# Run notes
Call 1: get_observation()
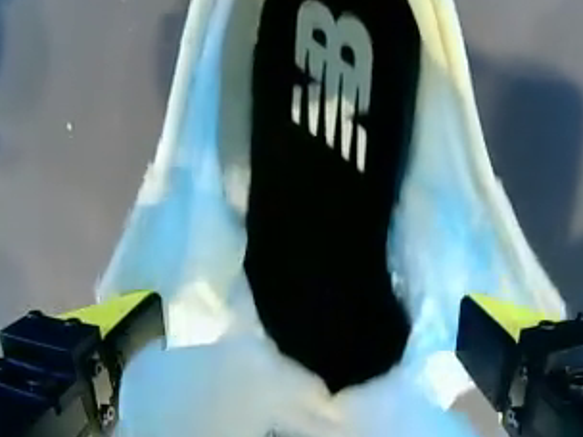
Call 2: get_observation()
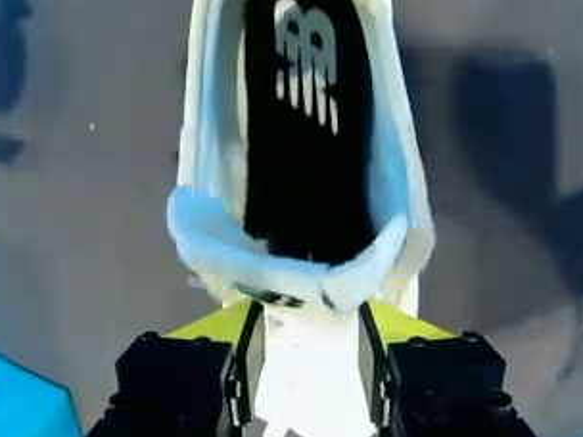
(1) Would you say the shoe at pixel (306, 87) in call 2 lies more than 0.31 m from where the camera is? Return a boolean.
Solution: False
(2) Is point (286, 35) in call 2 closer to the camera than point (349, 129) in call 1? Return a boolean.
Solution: False
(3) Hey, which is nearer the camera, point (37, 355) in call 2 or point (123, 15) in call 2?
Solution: point (123, 15) in call 2
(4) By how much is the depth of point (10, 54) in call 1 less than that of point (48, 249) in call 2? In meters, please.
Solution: 0.082
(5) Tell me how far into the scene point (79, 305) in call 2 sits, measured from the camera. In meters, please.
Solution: 0.279
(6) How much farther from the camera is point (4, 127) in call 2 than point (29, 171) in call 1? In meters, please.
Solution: 0.034
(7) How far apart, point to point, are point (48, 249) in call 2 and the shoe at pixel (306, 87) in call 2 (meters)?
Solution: 0.229
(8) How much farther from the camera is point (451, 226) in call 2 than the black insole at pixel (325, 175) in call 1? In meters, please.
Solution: 0.080
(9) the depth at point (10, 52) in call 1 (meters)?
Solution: 0.185
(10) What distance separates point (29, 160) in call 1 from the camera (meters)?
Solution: 0.205
